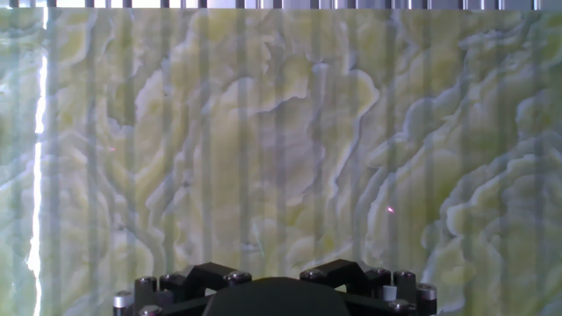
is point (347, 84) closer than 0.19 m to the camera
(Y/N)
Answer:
N
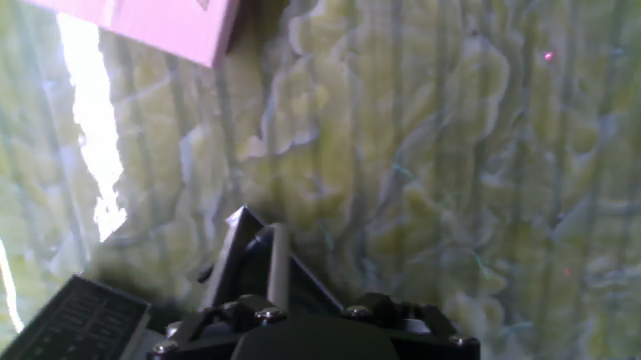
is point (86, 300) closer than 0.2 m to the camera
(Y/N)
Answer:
N
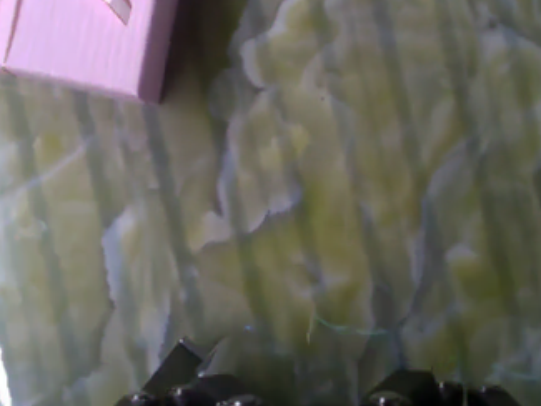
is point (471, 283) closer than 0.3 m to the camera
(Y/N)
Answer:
N
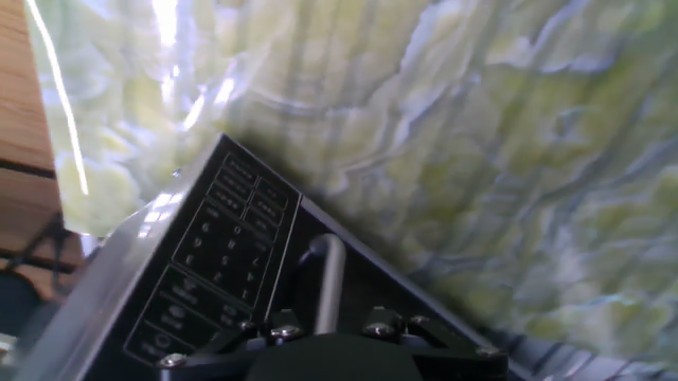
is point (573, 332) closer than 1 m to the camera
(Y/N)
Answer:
Y
